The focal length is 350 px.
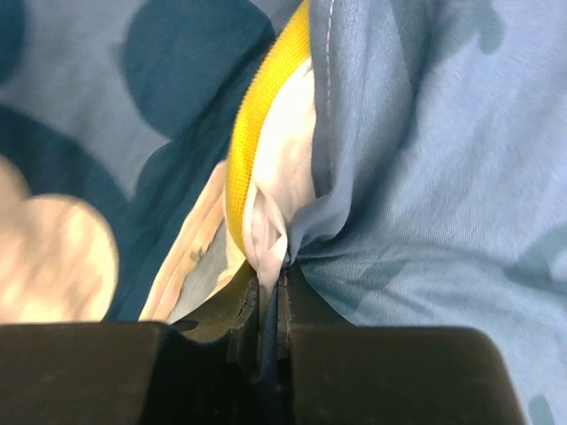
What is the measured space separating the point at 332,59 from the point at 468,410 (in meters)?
0.105

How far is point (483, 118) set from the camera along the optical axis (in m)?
0.141

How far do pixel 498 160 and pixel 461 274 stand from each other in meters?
0.053

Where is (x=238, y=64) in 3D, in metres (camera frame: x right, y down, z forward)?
(-0.021, -0.069, 0.159)

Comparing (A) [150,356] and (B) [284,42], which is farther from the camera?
(B) [284,42]

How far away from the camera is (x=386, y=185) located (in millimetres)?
139

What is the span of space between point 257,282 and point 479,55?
4.69 inches

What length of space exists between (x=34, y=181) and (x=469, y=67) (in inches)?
7.17

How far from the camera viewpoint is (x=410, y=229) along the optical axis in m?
0.146

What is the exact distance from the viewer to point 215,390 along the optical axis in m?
0.055

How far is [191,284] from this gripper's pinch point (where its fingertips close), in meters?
0.056

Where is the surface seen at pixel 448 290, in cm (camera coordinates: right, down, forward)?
(7.5, 3.5, 16.0)

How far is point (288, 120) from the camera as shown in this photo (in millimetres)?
121

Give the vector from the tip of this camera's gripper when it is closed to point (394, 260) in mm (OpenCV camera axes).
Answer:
(53, 1, 5)

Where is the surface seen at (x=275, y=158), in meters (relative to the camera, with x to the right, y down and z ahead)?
(-0.003, -0.020, 0.122)

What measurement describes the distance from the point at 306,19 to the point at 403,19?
0.121 feet

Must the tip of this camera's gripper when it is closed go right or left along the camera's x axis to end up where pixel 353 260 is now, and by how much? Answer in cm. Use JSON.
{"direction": "right", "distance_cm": 3.5}

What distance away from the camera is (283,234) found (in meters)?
0.120

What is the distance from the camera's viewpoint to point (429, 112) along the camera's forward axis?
132mm

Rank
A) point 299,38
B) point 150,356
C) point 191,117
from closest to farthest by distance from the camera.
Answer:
1. point 150,356
2. point 299,38
3. point 191,117

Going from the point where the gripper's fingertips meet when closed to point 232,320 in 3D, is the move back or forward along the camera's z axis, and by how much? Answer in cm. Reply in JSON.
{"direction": "back", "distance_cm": 7.1}

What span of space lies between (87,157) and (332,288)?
0.403 feet

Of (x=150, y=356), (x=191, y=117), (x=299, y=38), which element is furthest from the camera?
(x=191, y=117)

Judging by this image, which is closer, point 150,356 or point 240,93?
point 150,356

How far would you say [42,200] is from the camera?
15.0 cm

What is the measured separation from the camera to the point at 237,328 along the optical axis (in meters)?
0.072

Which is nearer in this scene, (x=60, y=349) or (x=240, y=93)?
(x=60, y=349)
